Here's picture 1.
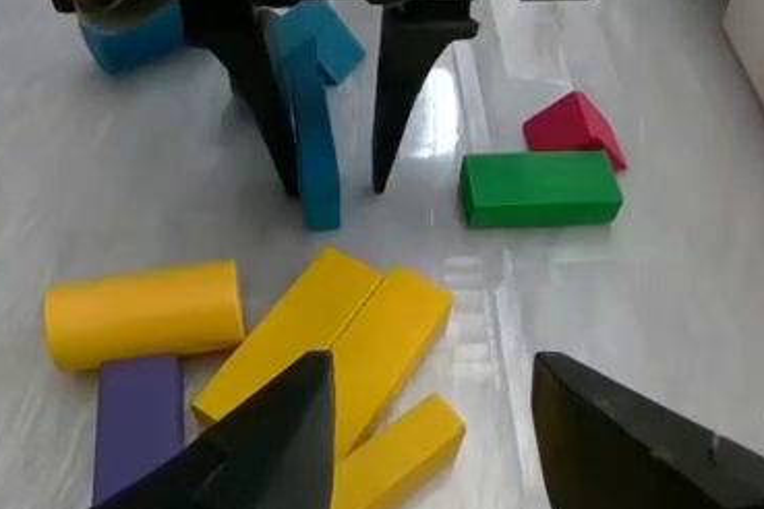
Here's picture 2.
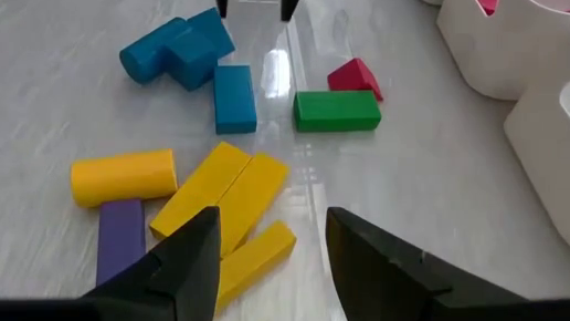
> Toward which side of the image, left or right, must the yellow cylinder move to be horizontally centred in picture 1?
Right.
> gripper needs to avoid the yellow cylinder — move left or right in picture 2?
Right.
